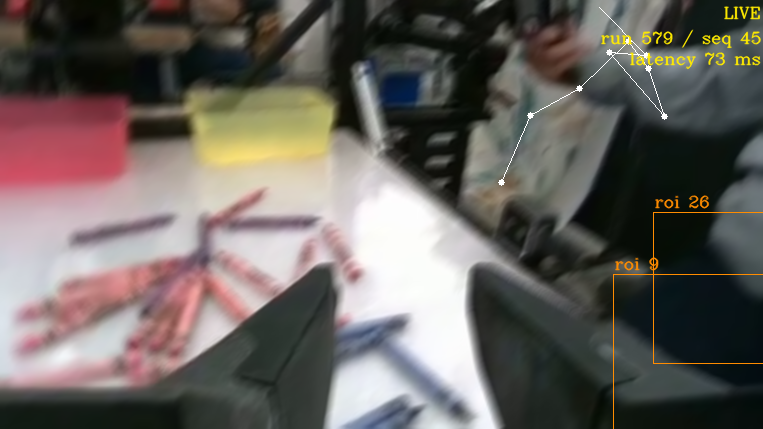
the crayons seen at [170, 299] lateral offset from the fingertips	left by 15 cm
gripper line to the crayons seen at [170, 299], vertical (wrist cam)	down by 14 cm
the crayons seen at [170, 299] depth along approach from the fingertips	23 cm
